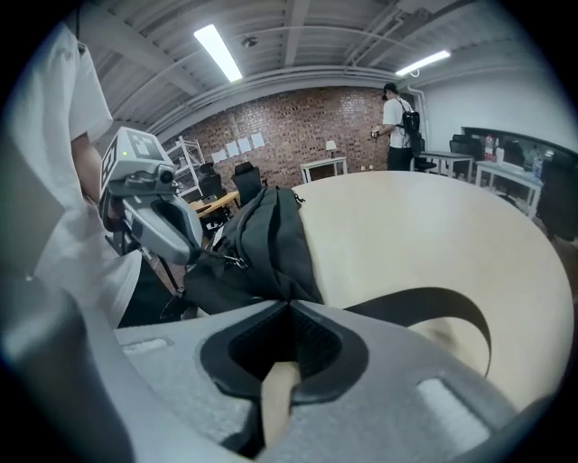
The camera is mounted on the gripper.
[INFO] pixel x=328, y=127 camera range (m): 2.44
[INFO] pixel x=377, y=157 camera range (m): 2.81
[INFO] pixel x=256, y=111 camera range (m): 2.16
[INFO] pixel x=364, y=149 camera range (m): 2.71
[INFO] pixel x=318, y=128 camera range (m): 2.45
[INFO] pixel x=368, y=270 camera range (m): 0.18
